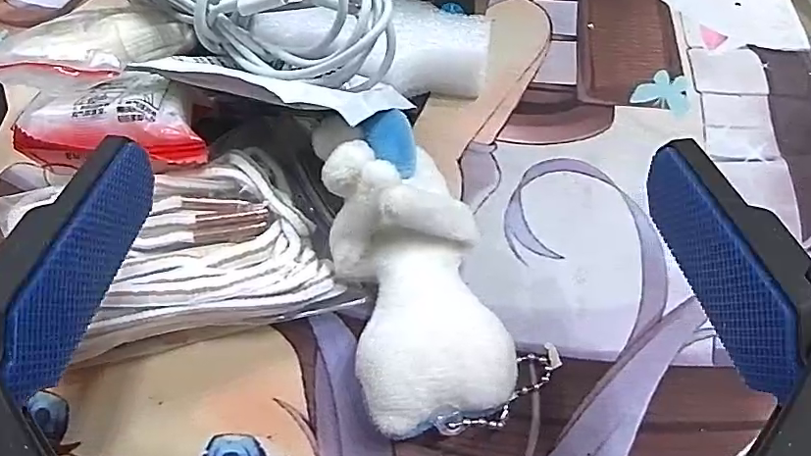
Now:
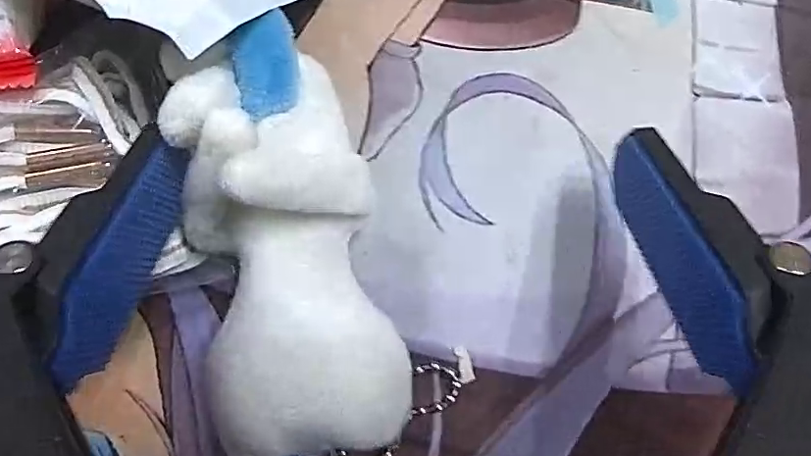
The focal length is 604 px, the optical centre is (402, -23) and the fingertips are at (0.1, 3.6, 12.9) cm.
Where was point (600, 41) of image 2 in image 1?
[632, 132]
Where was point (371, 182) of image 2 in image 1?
[475, 224]
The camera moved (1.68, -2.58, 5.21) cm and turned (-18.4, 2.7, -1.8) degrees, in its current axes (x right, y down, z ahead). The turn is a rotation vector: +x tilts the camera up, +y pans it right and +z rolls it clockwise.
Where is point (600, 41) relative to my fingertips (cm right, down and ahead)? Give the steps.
Same point in image 1: (632, 132)
Lens distortion: too large to triangulate
Estimated depth ≈ 15.7 cm
Right of the camera ≈ 5.4 cm
Down from the camera ≈ 1.7 cm
Offset = (right, down, depth) - fingertips = (5.4, 1.7, 15.7) - (0.1, 3.6, 12.9) = (5.3, -1.9, 2.8) cm
Between the fingers? no
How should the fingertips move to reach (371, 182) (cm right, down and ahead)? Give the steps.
Same point in image 1: (475, 224)
Lens distortion: too large to triangulate
Estimated depth ≈ 13.1 cm
Right of the camera ≈ -0.7 cm
Down from the camera ≈ 4.6 cm
Offset = (right, down, depth) - fingertips = (-0.7, 4.6, 13.1) - (0.1, 3.6, 12.9) = (-0.8, 1.0, 0.2) cm
Between the fingers? yes
